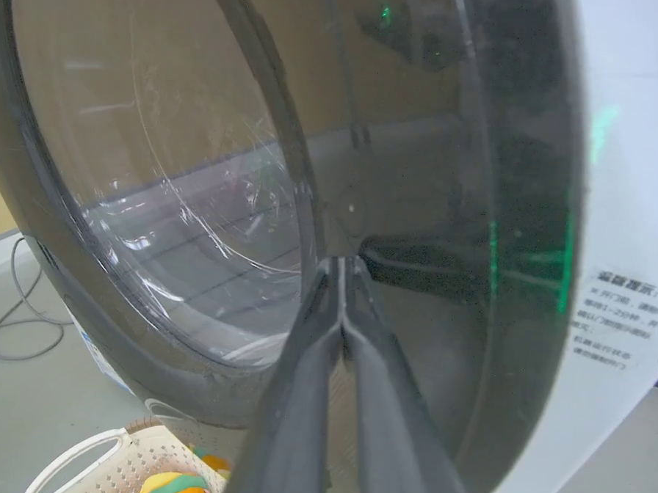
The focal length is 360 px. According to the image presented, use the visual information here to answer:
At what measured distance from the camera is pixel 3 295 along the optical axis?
846 millimetres

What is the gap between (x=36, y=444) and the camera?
22.07 inches

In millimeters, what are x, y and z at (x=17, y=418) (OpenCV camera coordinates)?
(-529, 293, 596)

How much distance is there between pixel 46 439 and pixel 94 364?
15.0 centimetres

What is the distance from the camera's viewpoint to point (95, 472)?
40.7 centimetres

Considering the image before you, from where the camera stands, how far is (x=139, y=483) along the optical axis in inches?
17.55

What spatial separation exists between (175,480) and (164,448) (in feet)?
0.14

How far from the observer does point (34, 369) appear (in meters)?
0.68

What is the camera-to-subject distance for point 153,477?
445 millimetres

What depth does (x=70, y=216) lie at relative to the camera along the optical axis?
334mm

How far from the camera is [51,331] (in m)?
0.76

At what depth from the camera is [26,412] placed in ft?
1.98

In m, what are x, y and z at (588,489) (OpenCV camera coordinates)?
(0.400, 0.376, 0.526)

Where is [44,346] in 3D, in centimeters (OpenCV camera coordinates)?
(-57.9, 20.4, 72.5)
